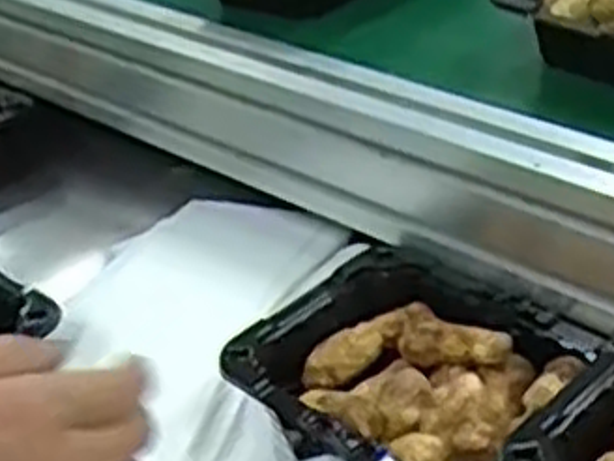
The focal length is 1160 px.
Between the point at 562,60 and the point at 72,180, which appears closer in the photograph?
the point at 562,60

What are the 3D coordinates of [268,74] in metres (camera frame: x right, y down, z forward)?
(-0.023, -0.093, 0.691)

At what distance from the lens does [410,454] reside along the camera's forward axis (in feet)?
1.683

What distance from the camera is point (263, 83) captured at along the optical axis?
0.690 metres

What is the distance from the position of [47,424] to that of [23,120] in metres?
0.455

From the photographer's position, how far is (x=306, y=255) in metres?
0.679

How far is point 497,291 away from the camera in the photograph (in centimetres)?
59.5

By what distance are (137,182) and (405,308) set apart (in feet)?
0.946

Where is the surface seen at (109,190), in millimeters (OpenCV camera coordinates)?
(-136, -28, 822)

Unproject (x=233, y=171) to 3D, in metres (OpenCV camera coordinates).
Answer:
(-0.049, -0.040, 0.782)

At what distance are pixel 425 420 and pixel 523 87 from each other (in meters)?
0.210

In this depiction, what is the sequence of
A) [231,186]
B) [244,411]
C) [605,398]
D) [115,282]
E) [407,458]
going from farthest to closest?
[231,186], [115,282], [244,411], [407,458], [605,398]

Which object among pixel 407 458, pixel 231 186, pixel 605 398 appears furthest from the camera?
pixel 231 186

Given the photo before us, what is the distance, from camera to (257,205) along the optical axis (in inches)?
30.09

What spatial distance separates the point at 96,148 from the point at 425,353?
355 mm

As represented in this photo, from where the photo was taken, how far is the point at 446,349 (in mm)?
563

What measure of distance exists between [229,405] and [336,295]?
0.267 ft

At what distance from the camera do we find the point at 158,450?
559 millimetres

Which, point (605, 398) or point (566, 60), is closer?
point (605, 398)

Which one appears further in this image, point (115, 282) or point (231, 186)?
point (231, 186)

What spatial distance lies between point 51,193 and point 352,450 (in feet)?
1.198

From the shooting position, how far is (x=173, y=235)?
2.343ft

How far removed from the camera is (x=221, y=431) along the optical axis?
0.570 m
